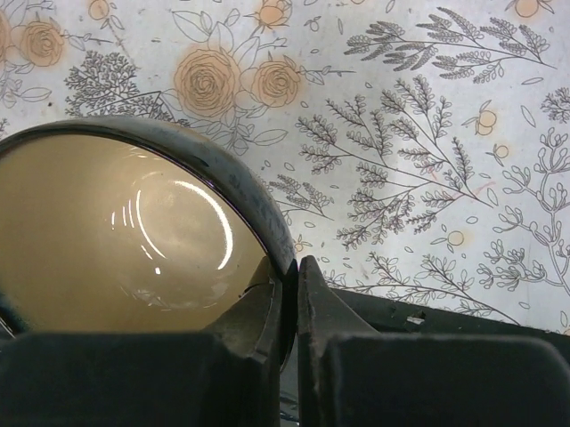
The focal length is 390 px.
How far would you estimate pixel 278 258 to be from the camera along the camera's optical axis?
114 millimetres

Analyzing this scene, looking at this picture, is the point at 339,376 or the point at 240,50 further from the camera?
the point at 240,50

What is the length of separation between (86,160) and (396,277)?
0.177 m

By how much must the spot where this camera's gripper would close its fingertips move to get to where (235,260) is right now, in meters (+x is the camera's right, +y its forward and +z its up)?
(-0.023, 0.013, 0.000)

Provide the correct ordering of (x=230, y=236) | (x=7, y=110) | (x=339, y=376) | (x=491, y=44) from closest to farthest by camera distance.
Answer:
(x=339, y=376) → (x=230, y=236) → (x=491, y=44) → (x=7, y=110)

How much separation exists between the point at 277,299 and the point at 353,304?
0.499 feet

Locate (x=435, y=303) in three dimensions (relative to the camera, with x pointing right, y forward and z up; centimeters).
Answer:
(9.2, 23.1, -5.5)

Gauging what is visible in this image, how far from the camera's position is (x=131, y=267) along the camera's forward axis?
0.172m

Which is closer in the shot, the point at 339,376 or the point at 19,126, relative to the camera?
the point at 339,376

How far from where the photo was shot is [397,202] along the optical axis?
8.85 inches

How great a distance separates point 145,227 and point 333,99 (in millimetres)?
125

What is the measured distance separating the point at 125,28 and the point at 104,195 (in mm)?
127

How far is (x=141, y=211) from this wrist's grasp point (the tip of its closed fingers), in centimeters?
6.9

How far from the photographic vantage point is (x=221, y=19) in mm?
221

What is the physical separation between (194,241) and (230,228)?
19 mm

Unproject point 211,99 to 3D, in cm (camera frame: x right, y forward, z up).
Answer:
(-4.3, 22.9, 6.8)

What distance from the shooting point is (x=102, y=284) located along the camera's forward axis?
6.73 inches

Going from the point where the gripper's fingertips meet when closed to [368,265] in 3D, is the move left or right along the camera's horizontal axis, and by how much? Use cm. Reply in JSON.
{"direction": "right", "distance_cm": 4.8}

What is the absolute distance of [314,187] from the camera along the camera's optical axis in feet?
0.753

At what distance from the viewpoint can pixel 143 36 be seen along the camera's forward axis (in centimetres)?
22.8

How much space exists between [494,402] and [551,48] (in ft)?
0.778

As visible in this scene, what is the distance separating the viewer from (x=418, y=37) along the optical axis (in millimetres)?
210

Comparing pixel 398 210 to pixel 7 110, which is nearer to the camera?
pixel 398 210

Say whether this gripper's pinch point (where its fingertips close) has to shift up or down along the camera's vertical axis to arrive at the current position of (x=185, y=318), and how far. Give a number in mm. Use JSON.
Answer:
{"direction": "down", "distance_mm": 27}

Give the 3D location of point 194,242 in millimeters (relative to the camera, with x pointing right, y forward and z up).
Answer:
(-39, 168, -13)

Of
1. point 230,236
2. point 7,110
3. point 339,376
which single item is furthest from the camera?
point 7,110

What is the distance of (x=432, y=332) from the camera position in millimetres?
235
